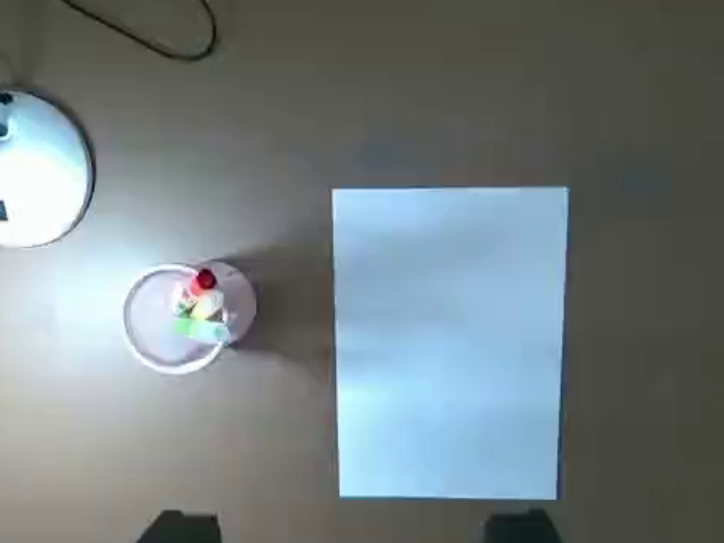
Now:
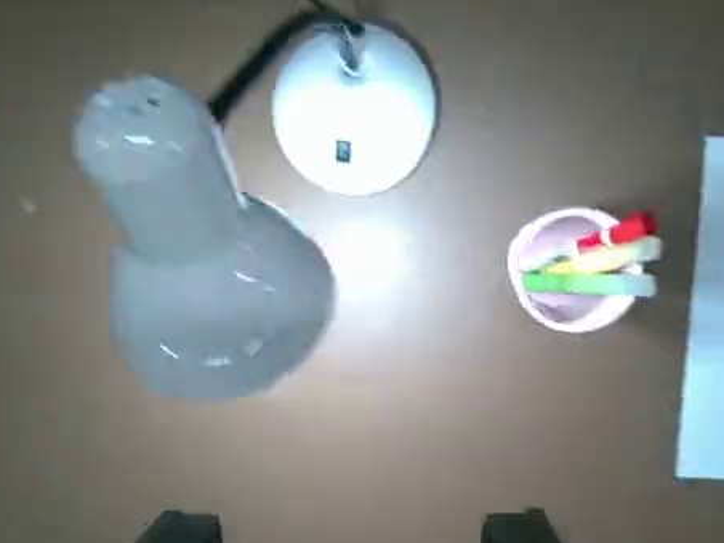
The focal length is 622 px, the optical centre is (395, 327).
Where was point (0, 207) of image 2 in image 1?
out of view
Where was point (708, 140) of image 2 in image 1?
[333, 192]
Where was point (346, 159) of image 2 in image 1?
[2, 217]
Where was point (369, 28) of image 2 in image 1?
[17, 95]
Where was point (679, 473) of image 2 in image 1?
[342, 492]
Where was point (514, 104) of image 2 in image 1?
[161, 163]
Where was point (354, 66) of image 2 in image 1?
[3, 131]
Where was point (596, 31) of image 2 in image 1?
[227, 96]
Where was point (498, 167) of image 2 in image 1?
[152, 219]
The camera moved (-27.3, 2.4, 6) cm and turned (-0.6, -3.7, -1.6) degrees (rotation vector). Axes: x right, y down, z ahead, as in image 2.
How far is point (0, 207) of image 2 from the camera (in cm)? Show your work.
Match in image 1: out of view, so can't triangulate
Estimated depth ≈ 57.7 cm
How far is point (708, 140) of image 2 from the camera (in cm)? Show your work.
Match in image 1: (333, 192)
Lens distortion: small
With the camera's turn undone = (333, 192) rotated by (0.6, 3.7, 1.6) degrees = (377, 185)
Parallax in x = 377 - 708 = -331 px
Pixels from centre = 377 - 395 = -18 px
Depth = (focal length * move right - pixels from centre * move ahead) / parallax = (622 * (-27.3) - (-18) * 6) / (-331) = (-16980.6 - (-108)) / (-331) = -16872.6 / (-331) = 51.0 cm
